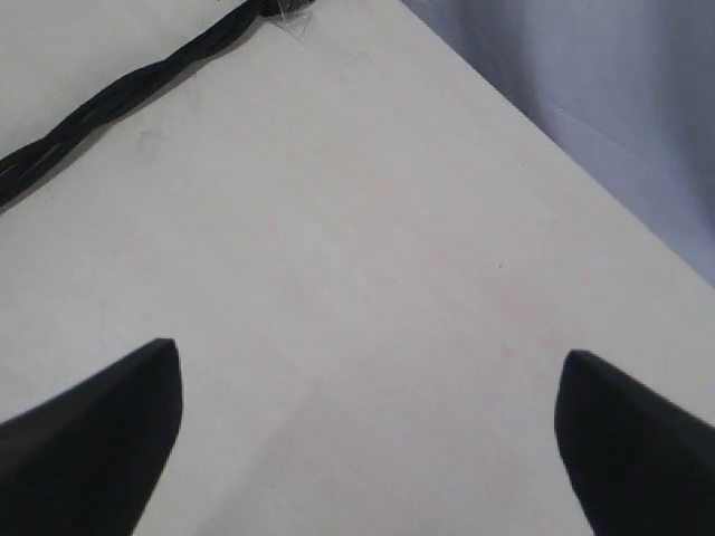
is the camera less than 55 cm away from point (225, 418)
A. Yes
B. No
A.
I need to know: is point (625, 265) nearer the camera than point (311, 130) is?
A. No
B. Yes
A.
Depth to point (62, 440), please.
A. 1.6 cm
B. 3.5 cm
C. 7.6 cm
C.
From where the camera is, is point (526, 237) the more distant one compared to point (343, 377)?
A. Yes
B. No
A.
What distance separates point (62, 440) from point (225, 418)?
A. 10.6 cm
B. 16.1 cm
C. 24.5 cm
C.
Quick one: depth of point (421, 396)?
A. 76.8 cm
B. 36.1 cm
B.
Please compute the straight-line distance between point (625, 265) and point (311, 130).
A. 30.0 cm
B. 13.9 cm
A.
